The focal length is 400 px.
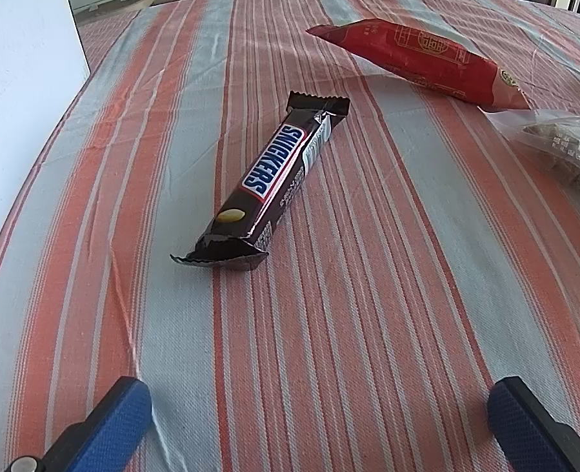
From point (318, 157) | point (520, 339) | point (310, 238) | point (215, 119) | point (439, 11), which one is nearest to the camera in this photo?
point (520, 339)

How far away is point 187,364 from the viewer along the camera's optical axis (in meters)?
0.110

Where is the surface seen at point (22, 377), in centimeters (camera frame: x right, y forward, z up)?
(-9.2, 10.7, -4.6)

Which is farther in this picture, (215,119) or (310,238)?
(215,119)

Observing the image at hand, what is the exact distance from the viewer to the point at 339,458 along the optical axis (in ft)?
0.296

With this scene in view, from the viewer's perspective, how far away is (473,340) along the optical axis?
0.356 ft

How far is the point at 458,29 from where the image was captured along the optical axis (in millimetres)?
274

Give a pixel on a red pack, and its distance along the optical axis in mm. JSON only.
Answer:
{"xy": [425, 62], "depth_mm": 181}

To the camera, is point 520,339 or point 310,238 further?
point 310,238

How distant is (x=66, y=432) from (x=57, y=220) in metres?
0.107

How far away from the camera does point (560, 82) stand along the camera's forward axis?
22.0 cm

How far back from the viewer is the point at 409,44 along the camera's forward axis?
0.592 ft

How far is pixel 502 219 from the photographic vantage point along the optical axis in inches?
5.47

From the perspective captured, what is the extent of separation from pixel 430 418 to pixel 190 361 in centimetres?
7.1

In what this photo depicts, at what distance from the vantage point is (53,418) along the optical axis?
0.322 ft

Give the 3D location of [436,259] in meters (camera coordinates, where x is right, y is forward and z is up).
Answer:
(0.050, 0.128, -0.008)

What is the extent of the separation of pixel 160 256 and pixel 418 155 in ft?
0.372

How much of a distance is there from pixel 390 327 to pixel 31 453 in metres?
0.120
